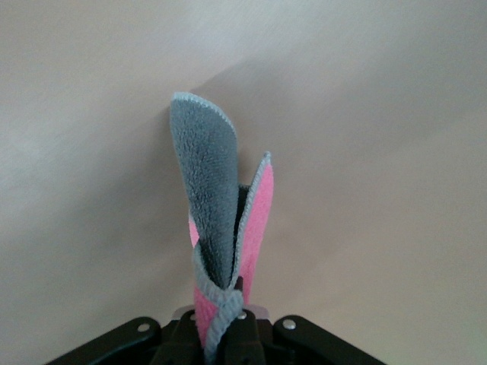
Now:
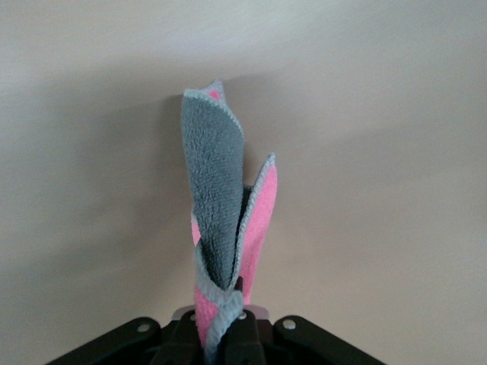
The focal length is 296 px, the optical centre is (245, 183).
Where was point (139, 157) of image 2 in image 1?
[299, 98]
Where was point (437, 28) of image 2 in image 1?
out of view
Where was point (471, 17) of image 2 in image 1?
out of view
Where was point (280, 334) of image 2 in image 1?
on the gripper
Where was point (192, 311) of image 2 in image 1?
on the gripper
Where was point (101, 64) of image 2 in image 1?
[258, 14]
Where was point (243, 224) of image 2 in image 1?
moved
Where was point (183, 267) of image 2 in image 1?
[348, 204]
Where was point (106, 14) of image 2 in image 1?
out of view
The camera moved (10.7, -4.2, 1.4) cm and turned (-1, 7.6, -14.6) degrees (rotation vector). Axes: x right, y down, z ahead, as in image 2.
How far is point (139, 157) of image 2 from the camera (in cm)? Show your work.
Match in image 1: (299, 98)
Lens distortion: small
Without the rotation = (299, 98) rotated by (1, -7.6, 14.6) degrees = (280, 105)
Shift in x = 280 - 139 = 141 px
Pixels from centre = 280 - 245 = 35 px
Depth = (focal length * move right - pixels from centre * move ahead) / shift = (296 * 10.7 - 35 * 1.4) / 141 = (3167.2 - 49) / 141 = 3118.2 / 141 = 22.1 cm
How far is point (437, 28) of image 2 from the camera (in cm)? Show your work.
Match in image 1: out of view, so can't triangulate
Estimated depth: about 20.7 cm
